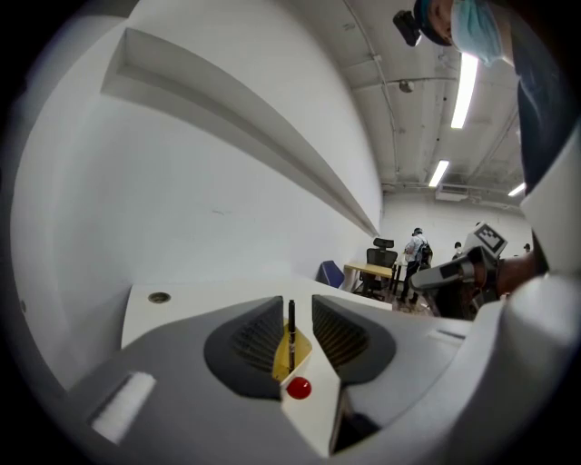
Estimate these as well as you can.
How far is pixel (356, 163) from where the picture was taken? Answer: Approx. 130.9 centimetres.
Give an estimate of the distance between pixel (208, 174) and pixel (383, 128). Answer: Approx. 291.5 centimetres.
Order pixel (208, 174) and pixel (229, 273) by distance to the camera: which is closest? Answer: Pixel (208, 174).
Is pixel (226, 228) more distant from the camera than 100 centimetres? Answer: No.
Distance from camera: which is greater, pixel (383, 128) or pixel (201, 295)? Answer: Pixel (383, 128).
Pixel (387, 246) is how far from the camera? Answer: Approx. 193.9 centimetres.
